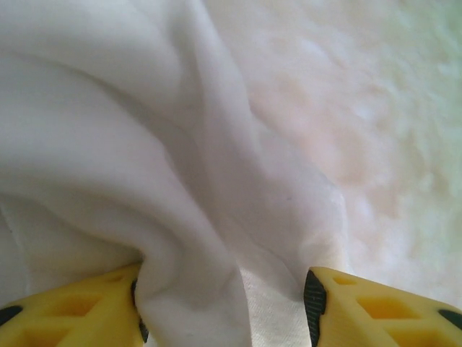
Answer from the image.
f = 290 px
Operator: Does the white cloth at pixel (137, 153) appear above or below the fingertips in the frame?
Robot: above
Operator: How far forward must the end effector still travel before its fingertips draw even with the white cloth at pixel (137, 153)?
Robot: roughly 1.5 centimeters
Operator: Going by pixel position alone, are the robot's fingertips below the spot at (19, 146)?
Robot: yes
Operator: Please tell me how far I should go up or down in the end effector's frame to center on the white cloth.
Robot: 3.9 centimeters up
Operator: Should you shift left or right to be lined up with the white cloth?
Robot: left
